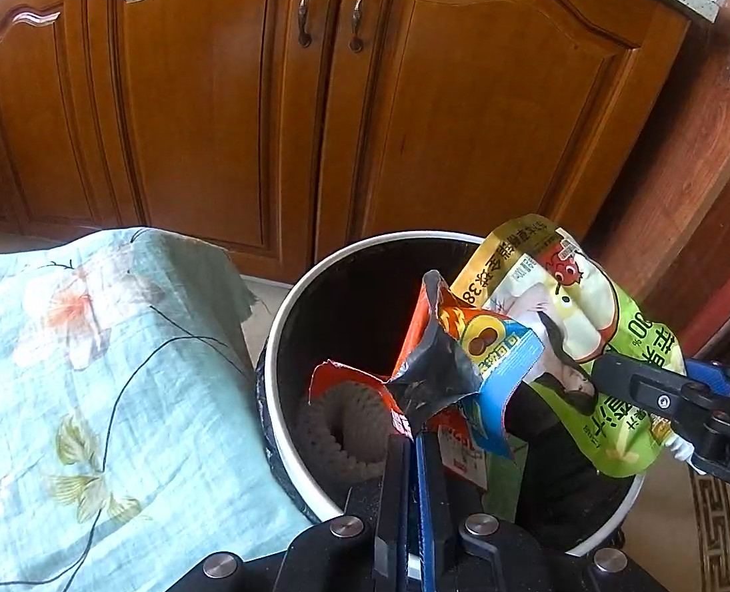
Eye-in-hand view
Operator: Give a pixel on the white-rimmed trash bin, and its distance along the optical axis in inches. Don't guess: give "none" if it isn't shown.
Robot: (298, 310), 8.2 in
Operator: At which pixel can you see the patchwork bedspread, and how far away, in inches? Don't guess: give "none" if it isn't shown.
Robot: none
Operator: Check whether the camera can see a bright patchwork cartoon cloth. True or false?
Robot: False.
